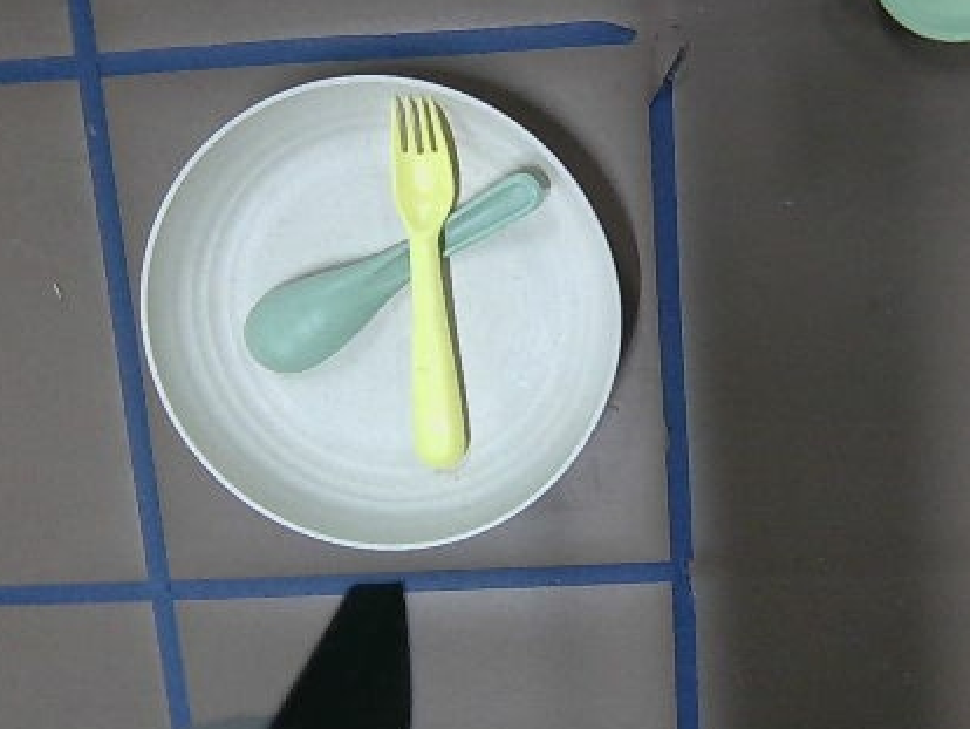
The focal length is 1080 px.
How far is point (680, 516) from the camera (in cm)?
48.6
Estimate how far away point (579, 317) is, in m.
0.470
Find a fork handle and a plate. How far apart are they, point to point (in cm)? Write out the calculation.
Fork handle: at (441, 434), depth ≈ 47.4 cm
Plate: at (284, 193), depth ≈ 46.5 cm
Difference across the image ≈ 12.4 cm
Depth difference = 47.4 − 46.5 = 0.9 cm
Distance = √(difference across the image² + depth difference²) = √(12.4² + 0.9²) = 12.4 cm
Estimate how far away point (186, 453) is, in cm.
48.9
